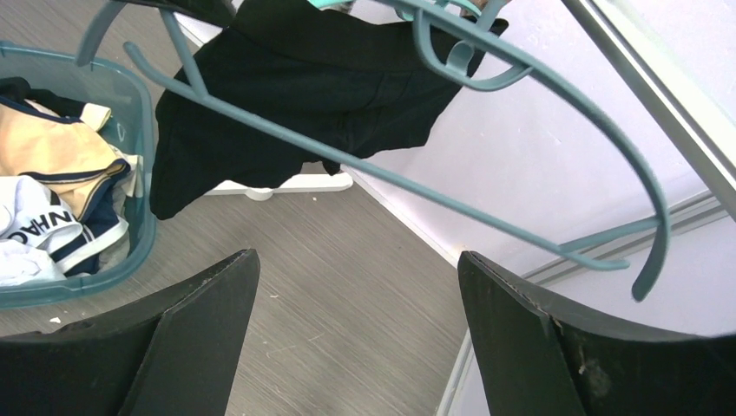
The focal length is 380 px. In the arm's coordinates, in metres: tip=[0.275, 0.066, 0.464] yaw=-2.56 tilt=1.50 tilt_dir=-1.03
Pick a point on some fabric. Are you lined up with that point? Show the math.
Fabric: at (26, 264)
Spot straight below the gripper: (193, 409)
Error right in the picture: about -0.212 m
Error up in the picture: about 0.120 m
Picture right, in the arm's axes = (cos(yaw), sin(yaw)) = (cos(-2.56), sin(-2.56)) = (-0.836, -0.549)
Picture up, in the arm's axes = (-sin(yaw), cos(yaw)) = (0.549, -0.836)
Move = error right * picture right + error up * picture up = -0.212 * (-0.836, -0.549) + 0.120 * (0.549, -0.836) = (0.243, 0.016) m
Target = tip + move = (0.275, 0.066) + (0.243, 0.016) = (0.518, 0.082) m
Length of the move = sqrt(0.243^2 + 0.016^2) = 0.244 m
Lined up (within 0.02 m)? 0.244 >= 0.02, so no
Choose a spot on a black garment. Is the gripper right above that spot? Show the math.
Black garment: at (323, 71)
Spot straight below the gripper: (193, 409)
Error right in the picture: about -0.004 m
Error up in the picture: about 0.185 m
Picture right, in the arm's axes = (cos(yaw), sin(yaw)) = (cos(-2.56), sin(-2.56)) = (-0.836, -0.549)
Picture up, in the arm's axes = (-sin(yaw), cos(yaw)) = (0.549, -0.836)
Move = error right * picture right + error up * picture up = -0.004 * (-0.836, -0.549) + 0.185 * (0.549, -0.836) = (0.105, -0.152) m
Target = tip + move = (0.275, 0.066) + (0.105, -0.152) = (0.380, -0.086) m
Length of the move = sqrt(0.105^2 + (-0.152)^2) = 0.185 m
Lined up (within 0.02 m)? 0.185 >= 0.02, so no
